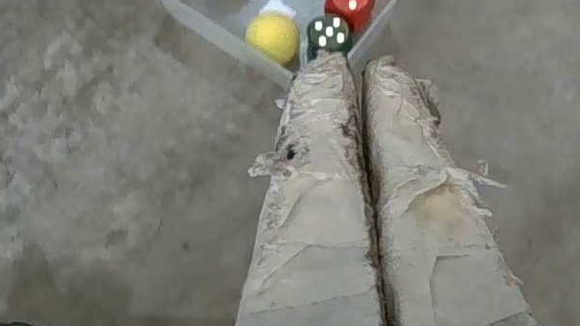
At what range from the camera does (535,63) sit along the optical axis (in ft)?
2.481

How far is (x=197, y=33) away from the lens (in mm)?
794

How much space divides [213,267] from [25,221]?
0.750ft

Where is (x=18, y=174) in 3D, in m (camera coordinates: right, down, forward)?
(-0.325, 0.013, 0.746)

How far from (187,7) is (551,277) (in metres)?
0.523

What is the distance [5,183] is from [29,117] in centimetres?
8.6

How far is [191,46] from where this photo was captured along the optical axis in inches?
31.15

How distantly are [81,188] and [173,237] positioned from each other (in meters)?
0.127

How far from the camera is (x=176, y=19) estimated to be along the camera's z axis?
2.645 ft

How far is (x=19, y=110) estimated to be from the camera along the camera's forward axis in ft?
2.538

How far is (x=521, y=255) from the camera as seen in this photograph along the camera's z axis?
683mm

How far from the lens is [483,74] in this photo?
755 millimetres

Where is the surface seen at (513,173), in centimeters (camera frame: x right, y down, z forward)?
(25.9, 1.1, 71.3)

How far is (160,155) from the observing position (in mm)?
744

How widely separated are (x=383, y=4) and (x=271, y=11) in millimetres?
150

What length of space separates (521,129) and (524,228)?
0.119m

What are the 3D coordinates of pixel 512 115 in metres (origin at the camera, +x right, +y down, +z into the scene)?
(0.268, -0.058, 0.736)

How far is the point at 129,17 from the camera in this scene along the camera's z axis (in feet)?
2.658
